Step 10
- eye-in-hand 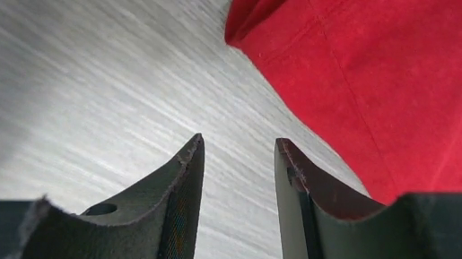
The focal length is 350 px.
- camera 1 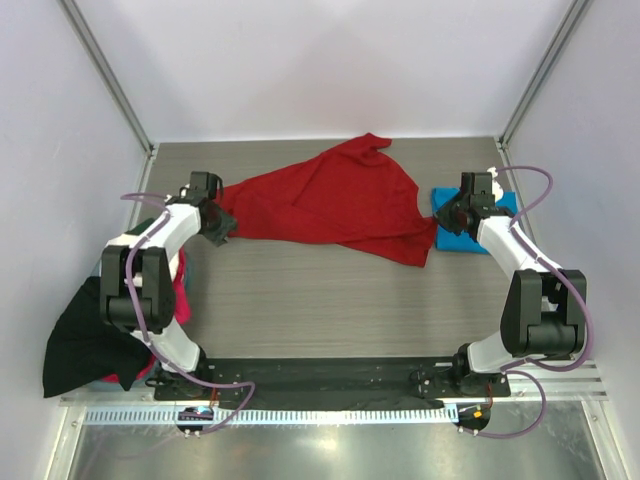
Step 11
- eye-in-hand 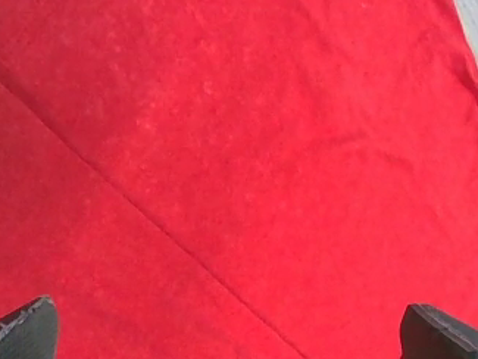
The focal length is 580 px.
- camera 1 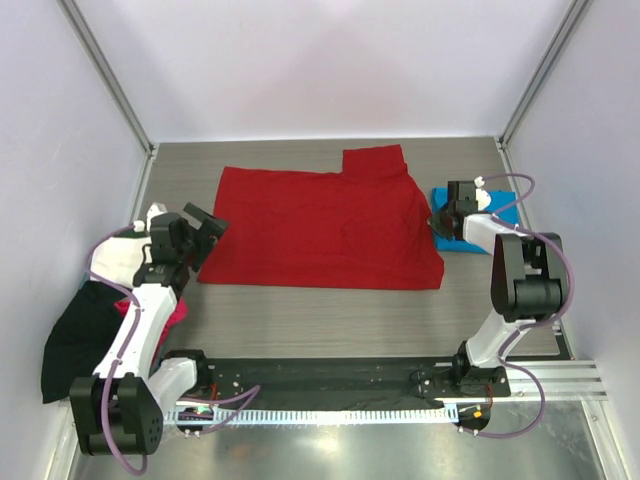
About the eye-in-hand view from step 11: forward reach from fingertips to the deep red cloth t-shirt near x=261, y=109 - 18.3 centimeters
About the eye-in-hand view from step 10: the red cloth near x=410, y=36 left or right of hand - right
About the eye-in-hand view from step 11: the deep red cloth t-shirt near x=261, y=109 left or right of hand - right
